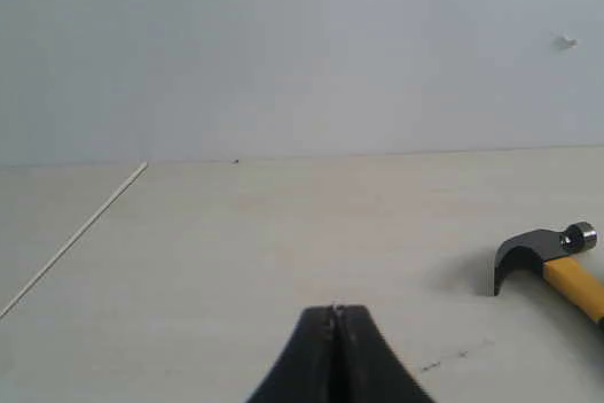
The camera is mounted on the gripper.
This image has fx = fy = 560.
- L/R of the hammer near column 588, row 293 w.r.t. gripper: right
- gripper advance to level with the hammer near column 588, row 293 (centimeters): 25.1
